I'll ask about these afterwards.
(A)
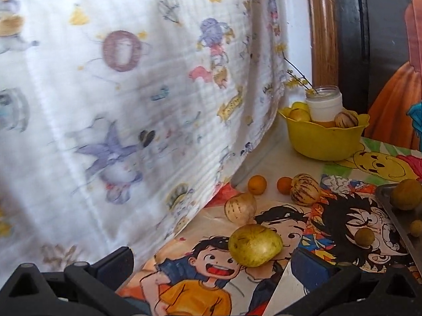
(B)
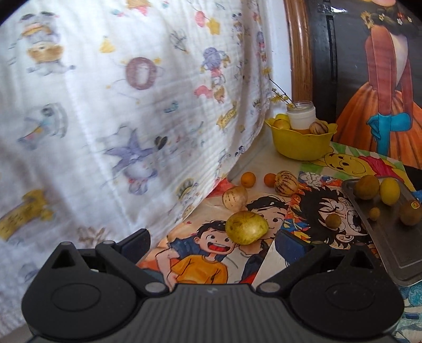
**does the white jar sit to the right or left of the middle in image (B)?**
right

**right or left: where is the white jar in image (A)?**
right

